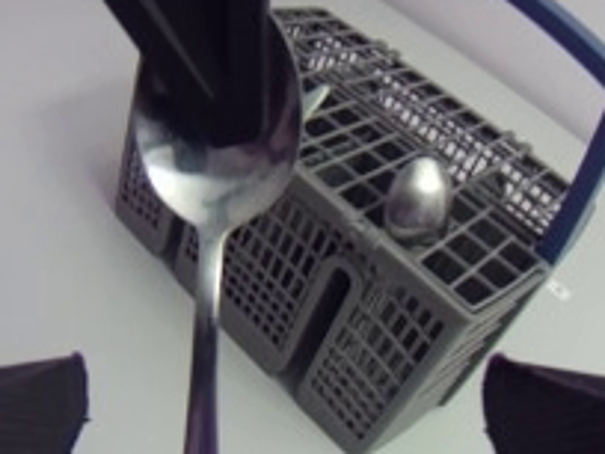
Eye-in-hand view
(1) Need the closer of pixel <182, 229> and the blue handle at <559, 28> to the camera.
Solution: blue handle at <559, 28>
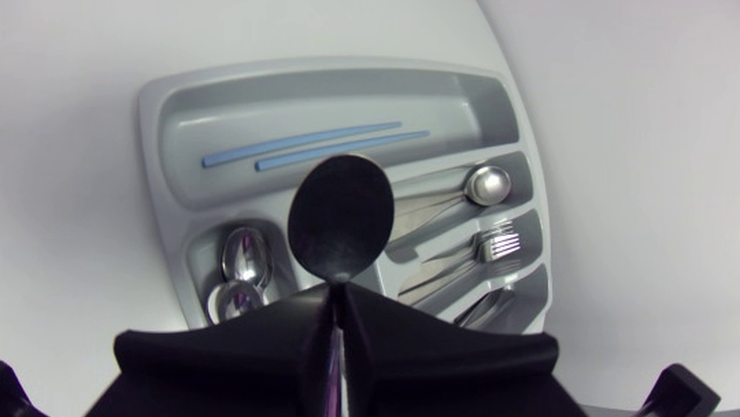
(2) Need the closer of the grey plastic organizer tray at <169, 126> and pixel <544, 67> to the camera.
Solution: grey plastic organizer tray at <169, 126>
